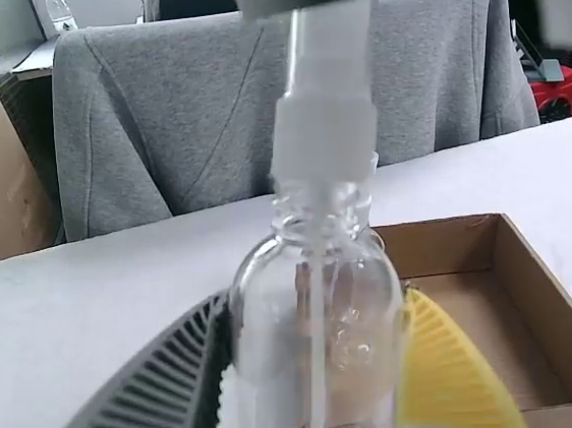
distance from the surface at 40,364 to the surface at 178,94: 28.8 cm
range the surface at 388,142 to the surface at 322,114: 51.2 cm
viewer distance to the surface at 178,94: 49.1 cm
